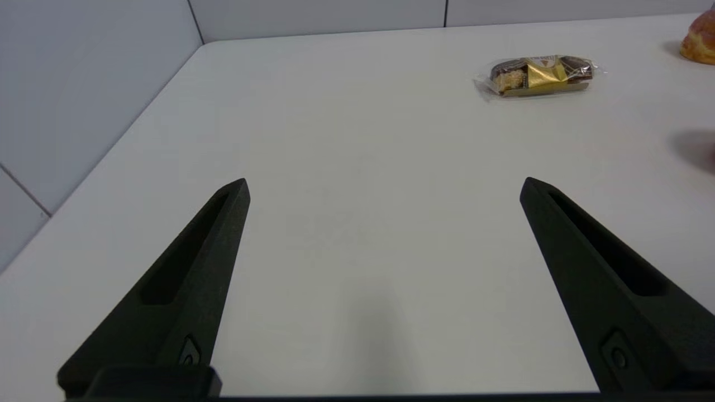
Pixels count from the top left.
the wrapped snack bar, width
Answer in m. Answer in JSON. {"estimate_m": 0.04}
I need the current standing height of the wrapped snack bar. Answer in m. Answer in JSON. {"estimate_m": 0.03}
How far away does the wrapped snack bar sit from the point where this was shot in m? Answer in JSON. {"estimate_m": 0.39}
